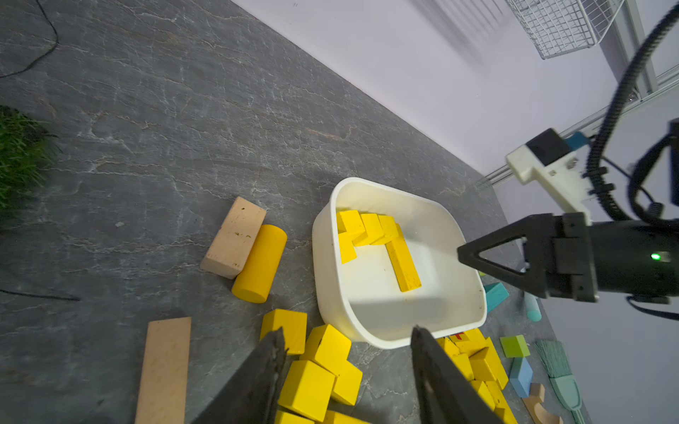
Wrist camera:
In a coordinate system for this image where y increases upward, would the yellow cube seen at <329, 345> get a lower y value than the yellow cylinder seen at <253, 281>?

Yes

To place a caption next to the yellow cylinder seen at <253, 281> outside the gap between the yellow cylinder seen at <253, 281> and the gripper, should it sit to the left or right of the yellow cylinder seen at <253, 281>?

Left

